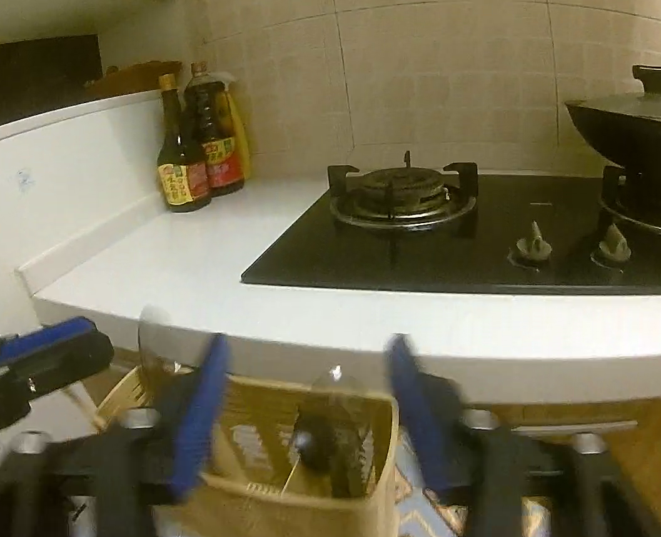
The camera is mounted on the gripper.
[request] i need the depth for pixel x=541, y=314
A rough figure will do.
[reply] 12 in
[request] What's the camera depth reading for pixel x=94, y=175? A rough figure will do.
[reply] 22 in
[request] Can you tell how far pixel x=122, y=255 is from the camera? A rough figure will do.
[reply] 21 in
[request] Verify: pixel x=247, y=392 has smaller depth from the camera than pixel x=253, y=257. True or false?
[reply] true
[request] Say how far pixel x=94, y=175 is from pixel x=247, y=392. A rough figure will do.
[reply] 22 in
[request] How far away from the viewer does pixel x=189, y=445 sit? A rough figure will do.
[reply] 3 in
